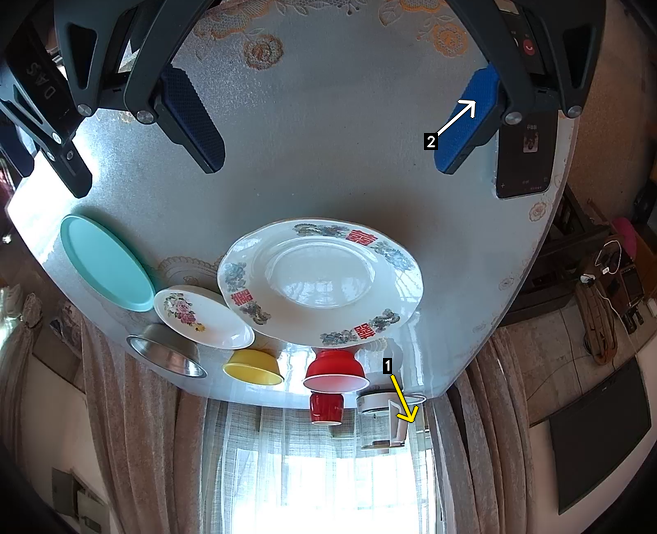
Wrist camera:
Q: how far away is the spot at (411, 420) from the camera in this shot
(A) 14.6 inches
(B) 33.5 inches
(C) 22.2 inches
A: B
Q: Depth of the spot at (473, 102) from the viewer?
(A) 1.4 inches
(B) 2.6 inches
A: B
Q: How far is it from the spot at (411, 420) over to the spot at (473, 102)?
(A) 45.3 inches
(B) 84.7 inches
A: A
